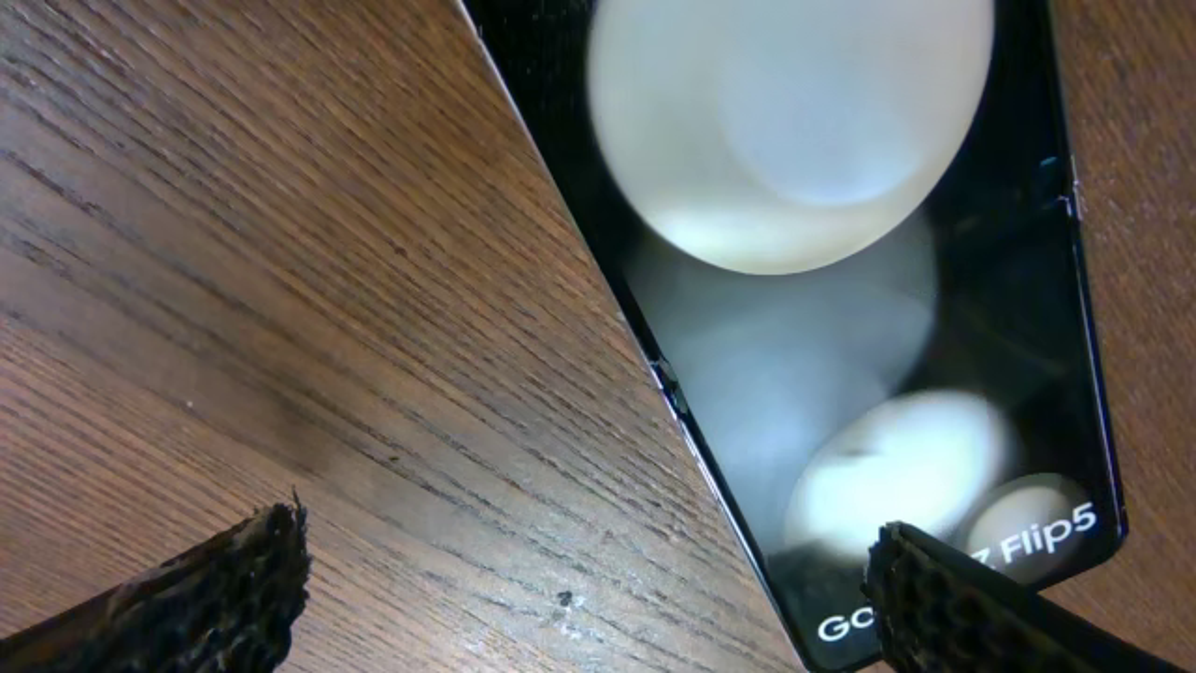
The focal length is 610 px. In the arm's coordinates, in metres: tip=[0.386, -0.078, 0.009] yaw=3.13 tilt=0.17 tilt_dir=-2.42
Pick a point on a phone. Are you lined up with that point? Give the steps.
Phone: at (804, 148)
Where the gripper would land: (581, 482)
Error right in the picture ≈ 0.032 m
Error up in the picture ≈ 0.060 m
Picture right, in the arm's axes = (cos(yaw), sin(yaw)) = (cos(3.13), sin(3.13)) = (-1.000, 0.012)
Picture up, in the arm's axes = (-sin(yaw), cos(yaw)) = (-0.012, -1.000)
Move = error right × picture right + error up × picture up = 0.032 × (-1.000, 0.012) + 0.060 × (-0.012, -1.000) = (-0.033, -0.060) m
New position = tip + move = (0.386, -0.078) + (-0.033, -0.060) = (0.353, -0.138) m
Distance to move = √((-0.033)² + (-0.060)²) = 0.068 m
Lined up (within 0.02 m)? 0.068 ≥ 0.02, so no
